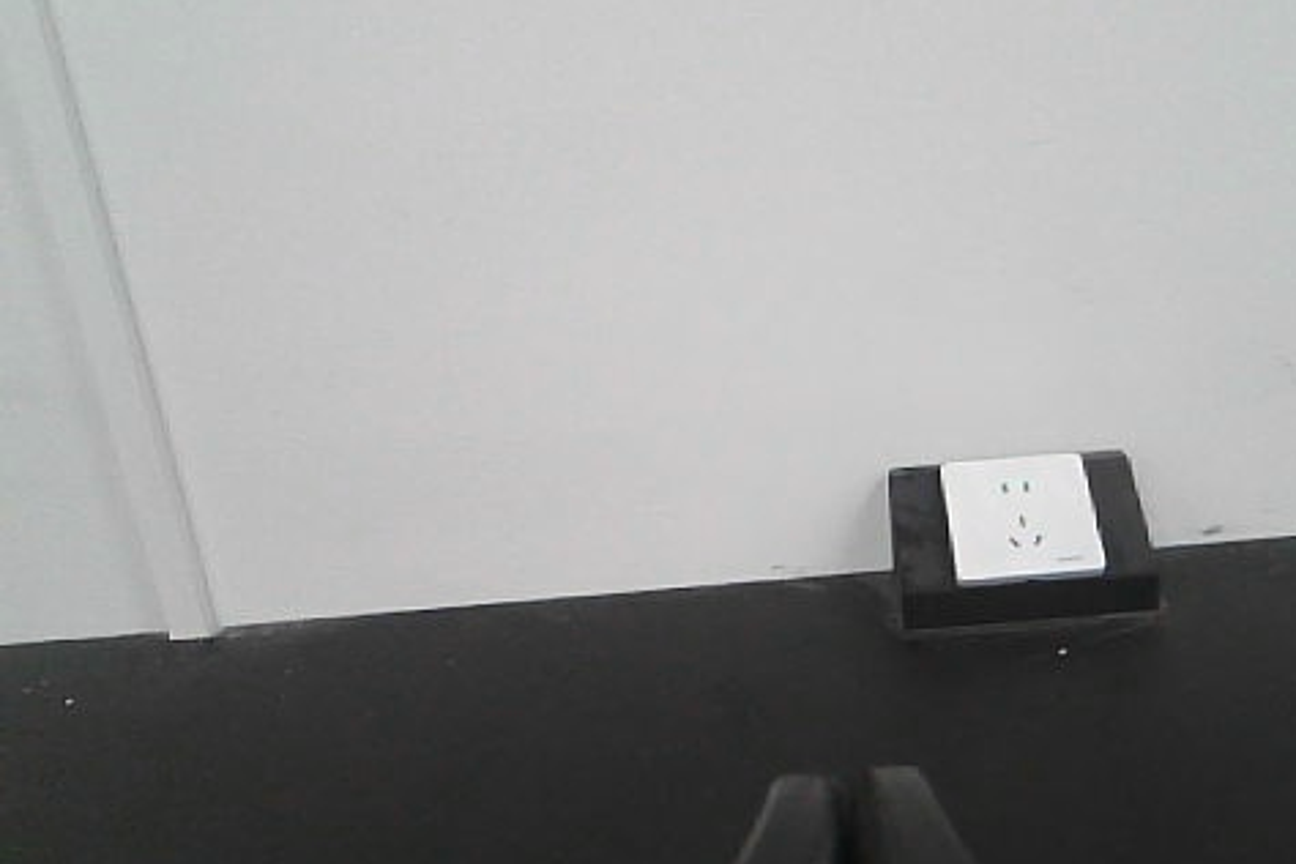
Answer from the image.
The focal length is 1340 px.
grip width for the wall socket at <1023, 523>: 8.5 cm
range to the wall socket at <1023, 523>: 77.8 cm
